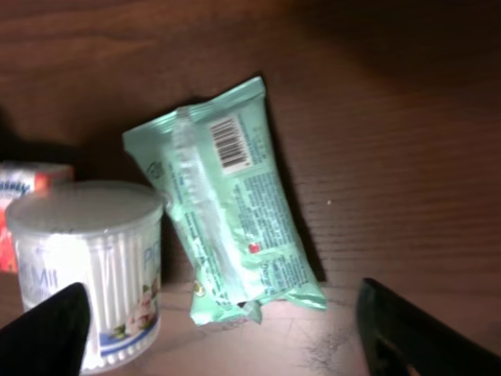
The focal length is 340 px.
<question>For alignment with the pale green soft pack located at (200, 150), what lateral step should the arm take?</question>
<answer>0.9 cm to the left</answer>
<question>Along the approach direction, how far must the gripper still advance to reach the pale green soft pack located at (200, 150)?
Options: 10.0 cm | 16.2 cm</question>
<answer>10.0 cm</answer>
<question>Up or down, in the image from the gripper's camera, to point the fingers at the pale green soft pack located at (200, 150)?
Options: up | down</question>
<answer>up</answer>
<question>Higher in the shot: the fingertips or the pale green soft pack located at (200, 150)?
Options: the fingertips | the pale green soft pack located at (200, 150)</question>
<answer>the pale green soft pack located at (200, 150)</answer>
